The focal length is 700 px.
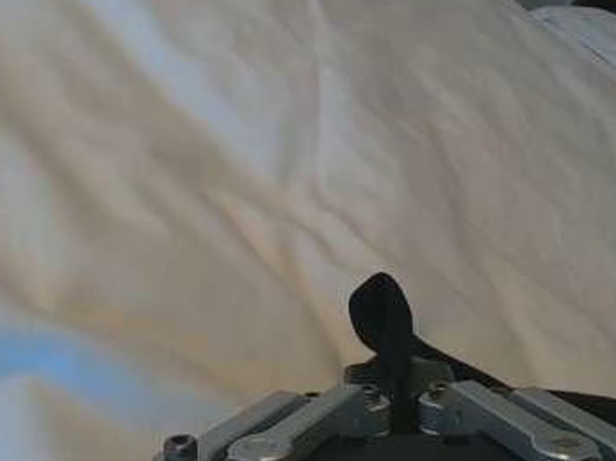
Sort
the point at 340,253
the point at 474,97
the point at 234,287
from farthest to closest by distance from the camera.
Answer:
the point at 474,97, the point at 340,253, the point at 234,287

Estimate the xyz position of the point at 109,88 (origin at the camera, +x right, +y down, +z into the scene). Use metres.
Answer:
(-0.080, -0.058, 0.289)

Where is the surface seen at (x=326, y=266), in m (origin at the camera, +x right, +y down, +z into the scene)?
(0.007, 0.013, 0.260)

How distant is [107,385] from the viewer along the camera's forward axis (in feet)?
0.540

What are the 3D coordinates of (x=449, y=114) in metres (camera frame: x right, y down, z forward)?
(0.100, -0.081, 0.487)

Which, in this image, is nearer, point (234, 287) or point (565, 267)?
point (234, 287)

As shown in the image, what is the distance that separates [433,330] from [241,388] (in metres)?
0.105

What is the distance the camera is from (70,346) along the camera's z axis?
0.167 metres

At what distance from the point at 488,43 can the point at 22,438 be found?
0.716m

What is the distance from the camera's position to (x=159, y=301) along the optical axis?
196mm

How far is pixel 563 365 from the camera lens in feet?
1.019

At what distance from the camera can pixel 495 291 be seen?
33.0cm

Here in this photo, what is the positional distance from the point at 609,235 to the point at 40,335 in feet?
1.397

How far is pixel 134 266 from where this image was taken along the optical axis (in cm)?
20.3

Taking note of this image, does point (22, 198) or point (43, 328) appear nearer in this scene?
point (43, 328)

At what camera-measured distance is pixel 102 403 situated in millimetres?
162

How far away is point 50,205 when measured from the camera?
0.206 meters

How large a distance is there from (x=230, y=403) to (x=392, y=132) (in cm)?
23.7

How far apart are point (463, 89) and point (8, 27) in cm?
36.9

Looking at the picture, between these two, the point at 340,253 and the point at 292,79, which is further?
the point at 292,79

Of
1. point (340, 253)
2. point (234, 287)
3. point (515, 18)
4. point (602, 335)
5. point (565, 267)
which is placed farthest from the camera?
point (515, 18)

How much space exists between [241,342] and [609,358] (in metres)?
0.224

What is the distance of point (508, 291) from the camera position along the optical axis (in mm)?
338
